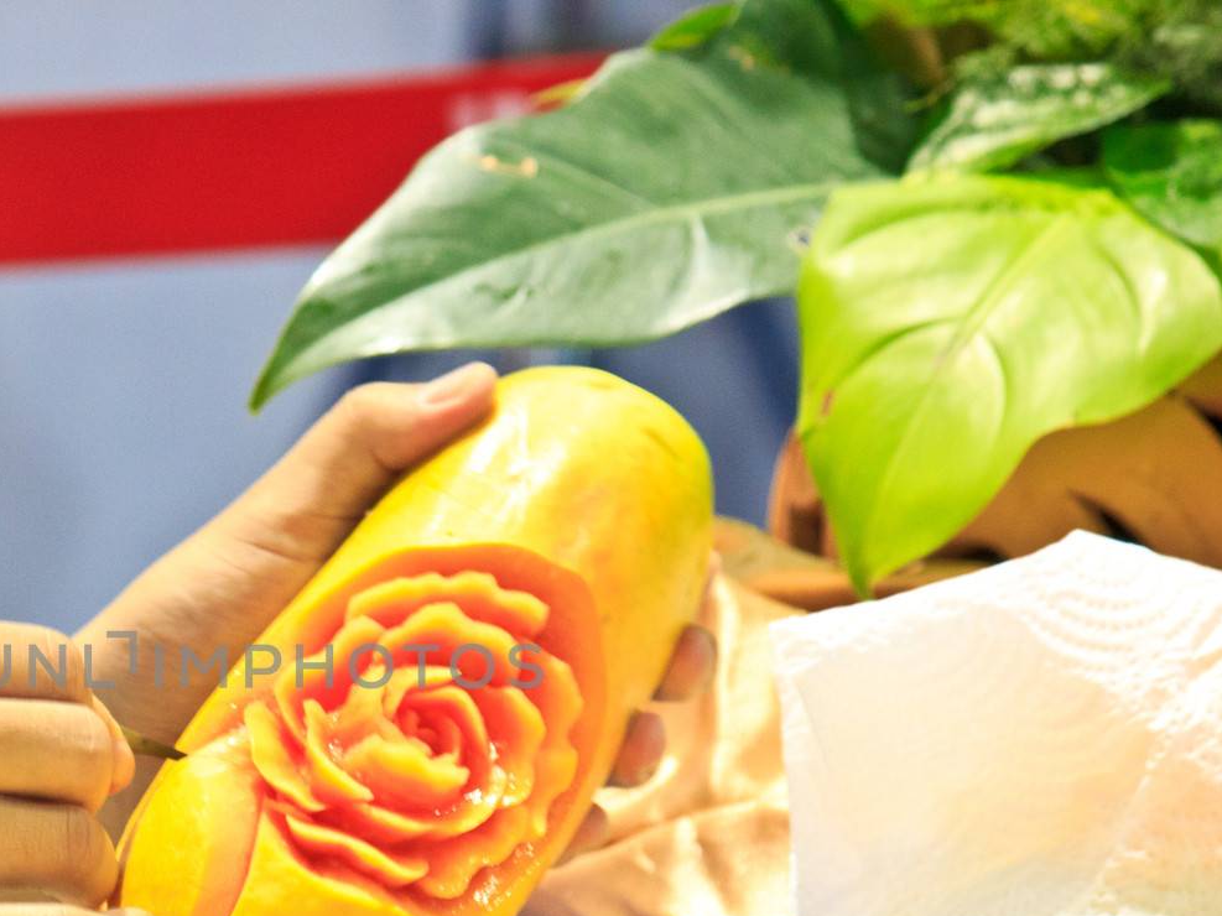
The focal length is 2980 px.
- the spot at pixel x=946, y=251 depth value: 91 centimetres
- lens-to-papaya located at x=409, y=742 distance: 81 centimetres
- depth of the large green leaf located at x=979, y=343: 89 centimetres
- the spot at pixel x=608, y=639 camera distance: 83 centimetres
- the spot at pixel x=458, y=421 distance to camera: 86 centimetres
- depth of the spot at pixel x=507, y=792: 82 centimetres
